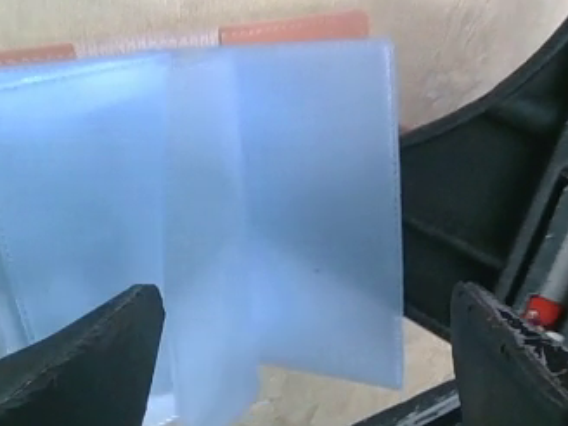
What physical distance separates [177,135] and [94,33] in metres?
0.034

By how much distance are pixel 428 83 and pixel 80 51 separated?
0.449 feet

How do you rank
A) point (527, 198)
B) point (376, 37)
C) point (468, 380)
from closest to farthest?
point (468, 380) → point (527, 198) → point (376, 37)

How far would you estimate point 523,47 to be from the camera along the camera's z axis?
293mm

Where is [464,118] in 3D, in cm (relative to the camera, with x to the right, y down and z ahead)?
(4.7, -2.5, 17.1)

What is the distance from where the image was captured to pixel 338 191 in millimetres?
180

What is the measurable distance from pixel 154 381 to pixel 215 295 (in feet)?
0.108

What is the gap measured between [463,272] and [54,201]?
4.24 inches

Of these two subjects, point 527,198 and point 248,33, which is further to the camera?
point 248,33

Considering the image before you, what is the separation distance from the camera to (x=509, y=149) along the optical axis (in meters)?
0.170

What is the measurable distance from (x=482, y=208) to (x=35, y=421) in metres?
0.123

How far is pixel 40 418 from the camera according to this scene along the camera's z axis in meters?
0.090

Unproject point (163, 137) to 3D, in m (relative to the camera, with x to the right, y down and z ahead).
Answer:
(-0.032, -0.021, 0.187)

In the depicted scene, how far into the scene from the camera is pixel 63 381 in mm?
97

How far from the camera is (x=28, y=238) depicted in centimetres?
17.5

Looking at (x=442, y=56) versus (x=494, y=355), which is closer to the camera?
(x=494, y=355)

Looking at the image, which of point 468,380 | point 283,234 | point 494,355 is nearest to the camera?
point 494,355

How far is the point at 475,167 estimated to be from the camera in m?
0.174

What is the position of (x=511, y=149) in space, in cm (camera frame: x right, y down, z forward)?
(5.9, -1.6, 17.0)

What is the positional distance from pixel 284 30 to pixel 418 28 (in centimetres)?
6.3

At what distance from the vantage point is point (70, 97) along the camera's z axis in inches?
6.75

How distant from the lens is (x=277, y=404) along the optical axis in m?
0.245

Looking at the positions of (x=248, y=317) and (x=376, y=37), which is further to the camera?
(x=376, y=37)
